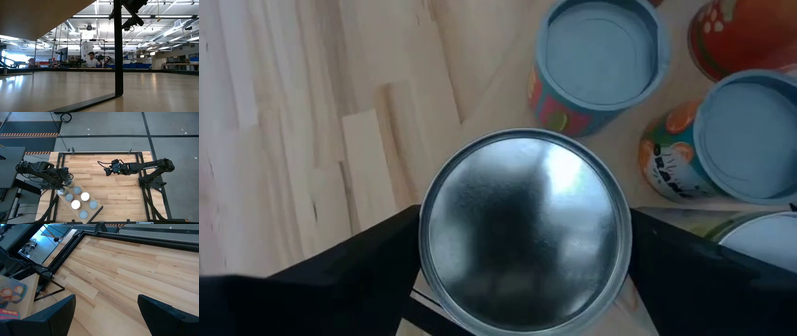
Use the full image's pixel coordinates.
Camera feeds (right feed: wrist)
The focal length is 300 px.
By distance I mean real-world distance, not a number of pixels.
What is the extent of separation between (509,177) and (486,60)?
30.4 cm

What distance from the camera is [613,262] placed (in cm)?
8.9

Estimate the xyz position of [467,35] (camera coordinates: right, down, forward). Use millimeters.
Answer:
(-40, -167, 369)

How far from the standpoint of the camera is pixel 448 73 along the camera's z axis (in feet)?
1.19

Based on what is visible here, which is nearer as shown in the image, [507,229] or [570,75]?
[507,229]

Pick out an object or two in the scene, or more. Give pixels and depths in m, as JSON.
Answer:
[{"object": "silver-topped can", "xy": [524, 229], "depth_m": 0.092}]

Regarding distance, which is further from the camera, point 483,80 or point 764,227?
point 483,80

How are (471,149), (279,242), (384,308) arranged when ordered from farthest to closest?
(279,242)
(471,149)
(384,308)

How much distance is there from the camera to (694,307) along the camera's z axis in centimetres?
7.1

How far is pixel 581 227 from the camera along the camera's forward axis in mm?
91

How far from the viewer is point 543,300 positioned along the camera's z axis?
8.7 cm

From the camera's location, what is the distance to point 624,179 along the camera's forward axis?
201mm

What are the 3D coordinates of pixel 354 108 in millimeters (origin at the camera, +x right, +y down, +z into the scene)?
(-173, -74, 358)

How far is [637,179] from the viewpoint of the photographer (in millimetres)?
200

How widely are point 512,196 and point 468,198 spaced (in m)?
0.01

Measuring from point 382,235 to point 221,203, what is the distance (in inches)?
15.47

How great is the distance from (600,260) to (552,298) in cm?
1.8

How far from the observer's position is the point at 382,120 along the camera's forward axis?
0.36 meters
